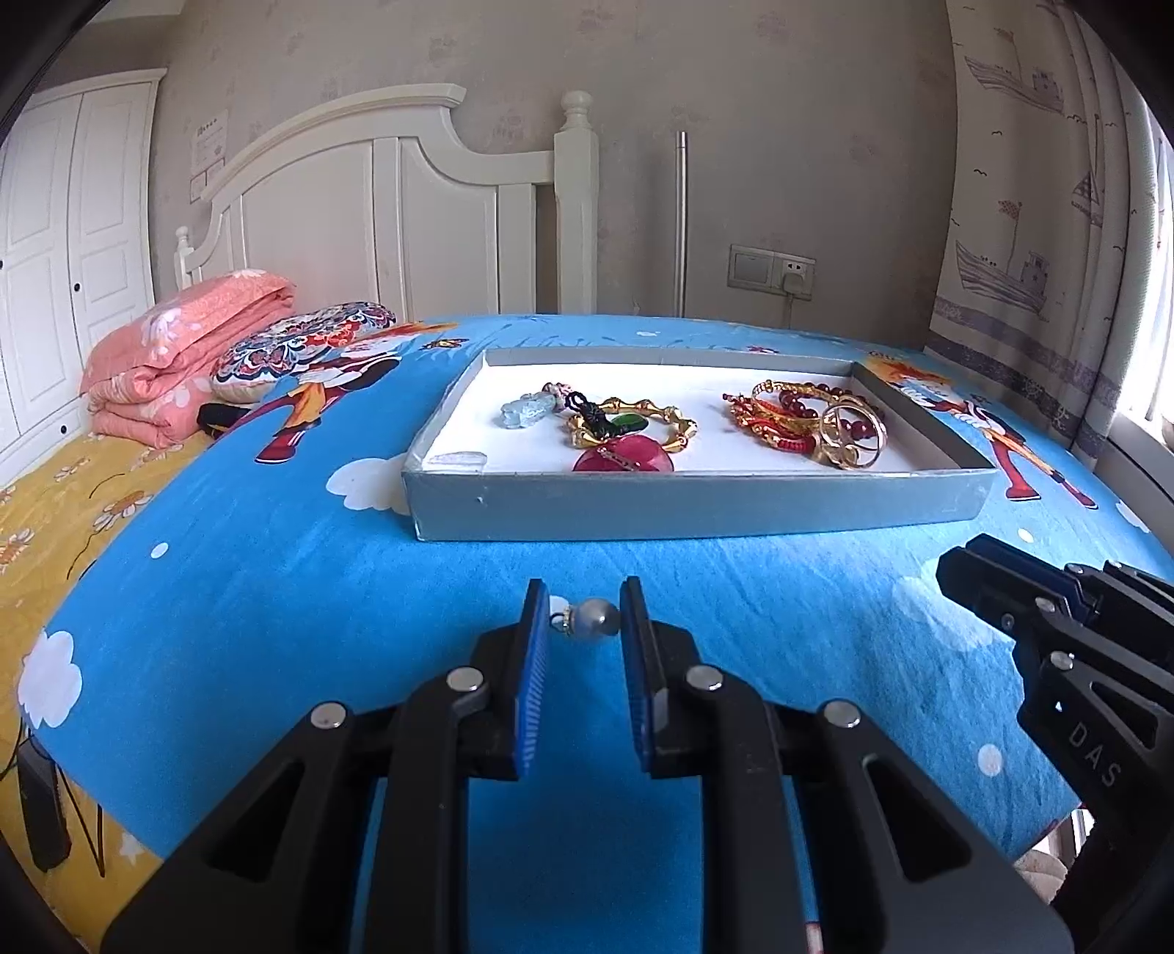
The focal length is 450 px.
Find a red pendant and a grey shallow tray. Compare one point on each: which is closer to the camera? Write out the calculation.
Red pendant: at (633, 452), depth ~ 19.0 cm
Grey shallow tray: at (682, 505), depth ~ 16.7 cm
Comparison: 16.7 < 19.0
Answer: grey shallow tray
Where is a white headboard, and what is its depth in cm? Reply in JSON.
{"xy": [365, 197], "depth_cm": 80.6}
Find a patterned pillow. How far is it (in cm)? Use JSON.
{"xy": [291, 343], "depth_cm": 58.4}
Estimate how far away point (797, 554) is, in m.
0.169
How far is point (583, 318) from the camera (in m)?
0.513
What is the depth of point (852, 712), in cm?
6.2
